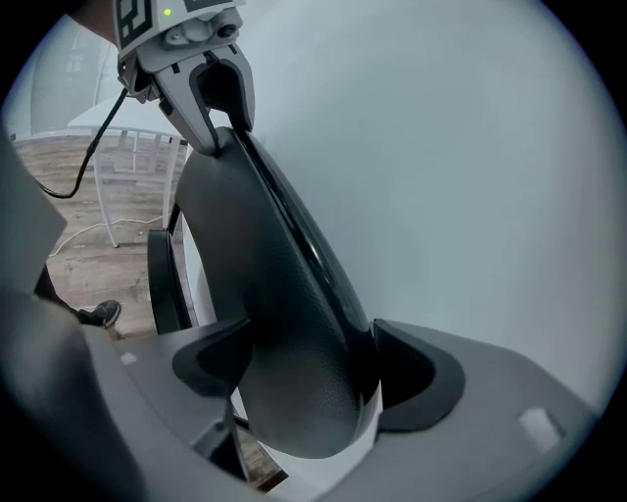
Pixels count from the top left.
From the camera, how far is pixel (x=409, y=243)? I'd estimate 9.0 centimetres.
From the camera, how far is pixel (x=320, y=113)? I'd estimate 13.0 centimetres.
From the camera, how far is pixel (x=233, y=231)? I'd estimate 10.9 centimetres.
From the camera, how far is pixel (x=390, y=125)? I'd estimate 9.0 centimetres.
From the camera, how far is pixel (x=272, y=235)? I'd estimate 9.3 centimetres.
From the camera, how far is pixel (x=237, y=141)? I'd estimate 11.2 centimetres.
